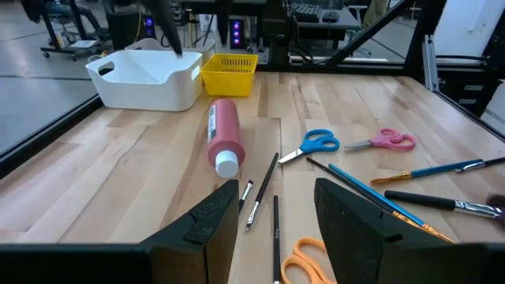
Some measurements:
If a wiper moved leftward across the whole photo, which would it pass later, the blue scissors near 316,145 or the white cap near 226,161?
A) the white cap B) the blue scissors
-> A
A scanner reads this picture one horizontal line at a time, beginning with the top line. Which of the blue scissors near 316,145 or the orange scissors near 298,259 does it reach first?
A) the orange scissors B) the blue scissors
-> B
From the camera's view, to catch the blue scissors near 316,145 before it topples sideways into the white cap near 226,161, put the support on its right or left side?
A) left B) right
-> A
